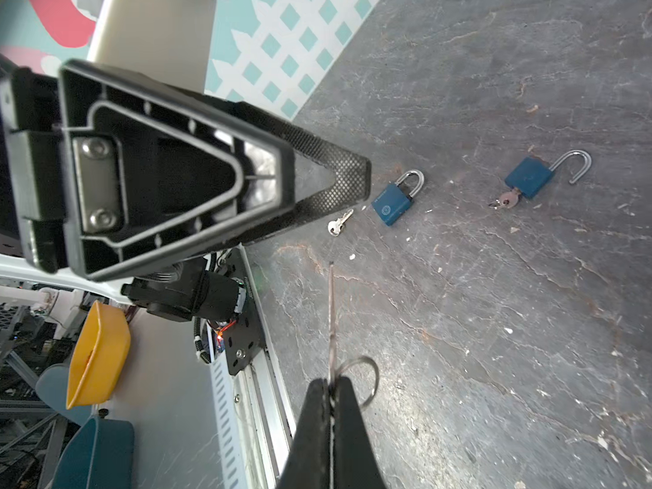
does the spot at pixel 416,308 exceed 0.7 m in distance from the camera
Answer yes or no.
No.
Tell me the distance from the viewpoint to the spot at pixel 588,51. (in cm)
24.8 cm.
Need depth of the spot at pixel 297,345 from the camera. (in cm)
36.5 cm.
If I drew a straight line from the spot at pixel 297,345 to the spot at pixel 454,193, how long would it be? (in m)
0.239 m.
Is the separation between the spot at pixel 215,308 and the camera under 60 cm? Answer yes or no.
Yes.
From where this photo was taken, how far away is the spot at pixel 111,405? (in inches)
26.1 in.
